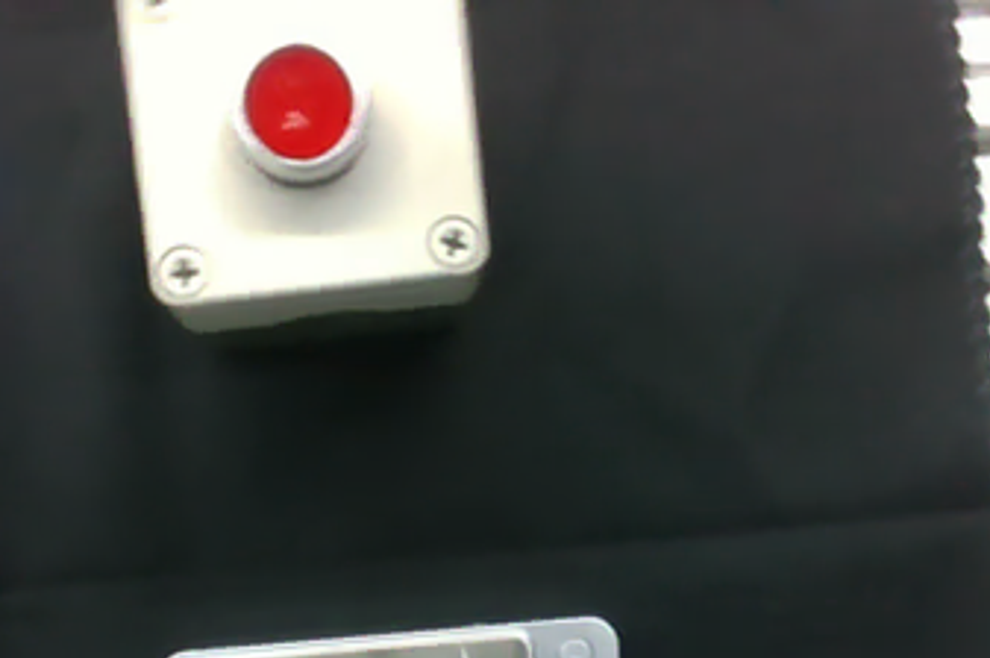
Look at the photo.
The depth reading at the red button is 280 millimetres.
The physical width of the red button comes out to 22 millimetres.
